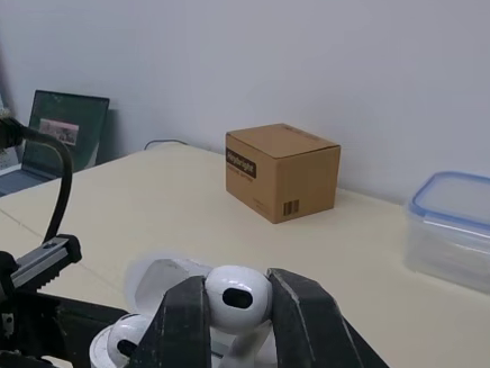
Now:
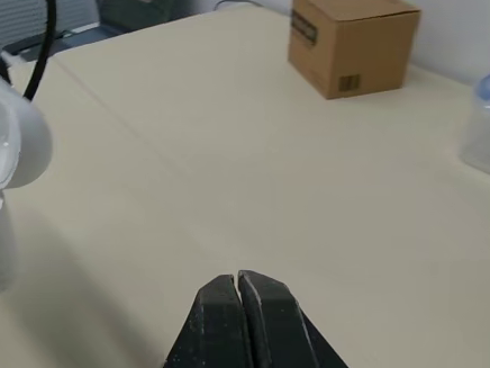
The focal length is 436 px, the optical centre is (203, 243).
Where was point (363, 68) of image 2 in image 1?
[302, 194]
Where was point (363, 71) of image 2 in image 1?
[301, 197]
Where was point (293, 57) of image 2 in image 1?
[232, 188]
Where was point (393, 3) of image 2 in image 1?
[316, 140]
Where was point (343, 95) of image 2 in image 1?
[286, 218]
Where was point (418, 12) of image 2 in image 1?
[339, 147]
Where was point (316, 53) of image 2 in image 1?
[257, 185]
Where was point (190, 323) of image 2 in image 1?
on the gripper
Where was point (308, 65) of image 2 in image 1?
[250, 195]
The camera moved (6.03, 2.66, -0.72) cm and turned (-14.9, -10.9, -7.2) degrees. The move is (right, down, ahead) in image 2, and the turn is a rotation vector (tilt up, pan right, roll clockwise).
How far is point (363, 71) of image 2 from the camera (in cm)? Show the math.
Same point in image 1: (301, 197)
Lens distortion: small
With the camera's turn undone = (301, 197) rotated by (14.9, 10.9, 7.2) degrees = (417, 89)
Parallax in x = 417 - 363 = 54 px
Pixels from centre = 417 - 203 = 214 px
Depth = (focal length * move right - pixels from centre * move ahead) / parallax = (436 * 6.03 - 214 * (-0.72)) / 54 = (2629.08 - (-154.08)) / 54 = 2783.16 / 54 = 51.5 cm
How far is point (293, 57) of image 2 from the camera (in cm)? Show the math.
Same point in image 1: (232, 188)
Lens distortion: small
With the camera's turn undone = (232, 188) rotated by (14.9, 10.9, 7.2) degrees = (338, 72)
Parallax in x = 338 - 293 = 45 px
Pixels from centre = 338 - 203 = 135 px
Depth = (focal length * move right - pixels from centre * move ahead) / parallax = (436 * 6.03 - 135 * (-0.72)) / 45 = (2629.08 - (-97.2)) / 45 = 2726.28 / 45 = 60.6 cm
